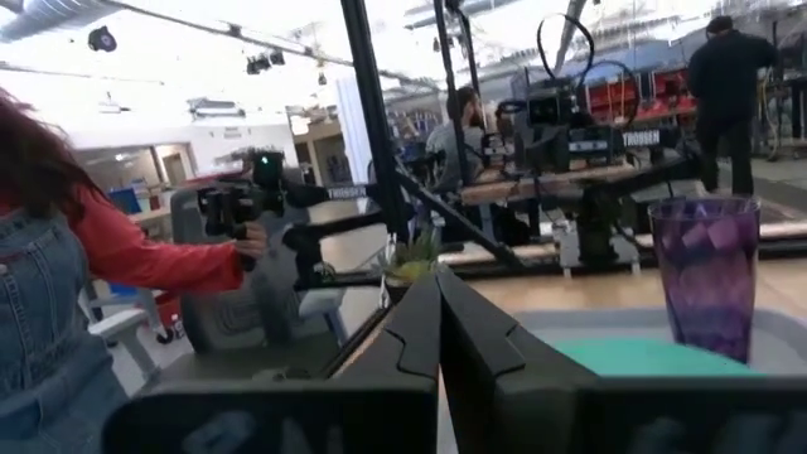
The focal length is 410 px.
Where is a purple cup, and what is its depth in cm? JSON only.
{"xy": [704, 227], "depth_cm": 36.6}
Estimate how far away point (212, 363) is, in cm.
131.2
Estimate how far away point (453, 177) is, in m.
2.53
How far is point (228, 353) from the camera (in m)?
1.36
